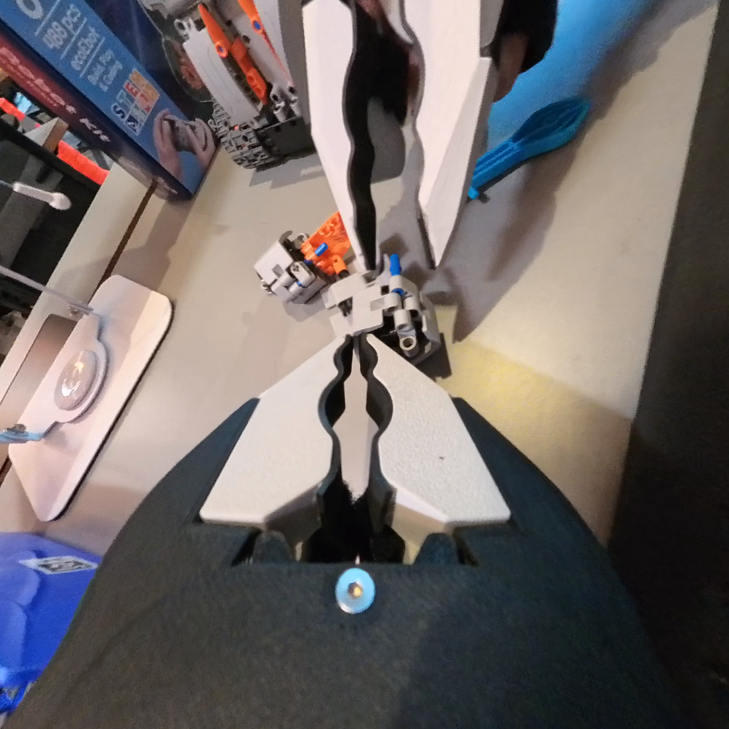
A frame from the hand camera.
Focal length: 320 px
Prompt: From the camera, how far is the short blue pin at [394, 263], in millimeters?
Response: 153 mm

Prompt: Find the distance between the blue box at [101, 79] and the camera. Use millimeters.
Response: 264 mm

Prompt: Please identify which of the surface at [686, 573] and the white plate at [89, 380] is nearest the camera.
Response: the surface at [686, 573]

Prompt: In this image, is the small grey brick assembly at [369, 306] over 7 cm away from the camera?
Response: yes

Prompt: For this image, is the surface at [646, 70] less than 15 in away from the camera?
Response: yes

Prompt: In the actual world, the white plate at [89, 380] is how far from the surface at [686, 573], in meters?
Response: 0.417 m

